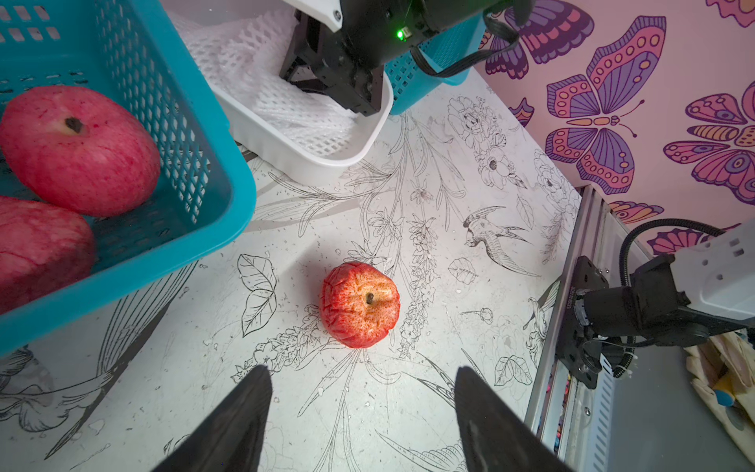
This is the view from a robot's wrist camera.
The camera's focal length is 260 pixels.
Q: which direction does the teal basket at <108, 46> have to move sideways to be centered in the pic?
A: right
Q: Someone wants to drag the red apple at <80, 151> to the round bare apple at <360, 303>. Do they drag it right or left in the picture?
A: right
Q: width of the round bare apple at <360, 303> more than 80 millimeters?
A: No.
